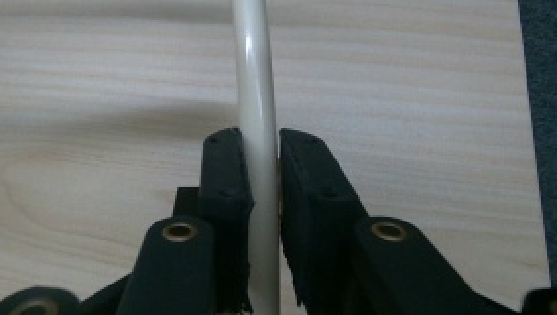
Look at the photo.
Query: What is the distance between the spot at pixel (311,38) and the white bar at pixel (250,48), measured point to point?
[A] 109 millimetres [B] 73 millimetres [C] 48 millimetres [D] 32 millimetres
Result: [A]
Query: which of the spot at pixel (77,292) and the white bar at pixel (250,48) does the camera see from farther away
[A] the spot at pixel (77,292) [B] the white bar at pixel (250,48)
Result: [A]
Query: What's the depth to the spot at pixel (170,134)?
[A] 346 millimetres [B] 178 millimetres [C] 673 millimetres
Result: [B]
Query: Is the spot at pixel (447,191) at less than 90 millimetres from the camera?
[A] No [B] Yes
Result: [A]
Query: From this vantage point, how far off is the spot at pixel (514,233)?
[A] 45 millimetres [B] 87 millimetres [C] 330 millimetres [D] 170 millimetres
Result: [D]
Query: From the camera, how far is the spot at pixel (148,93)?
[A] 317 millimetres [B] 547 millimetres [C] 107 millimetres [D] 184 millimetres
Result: [D]
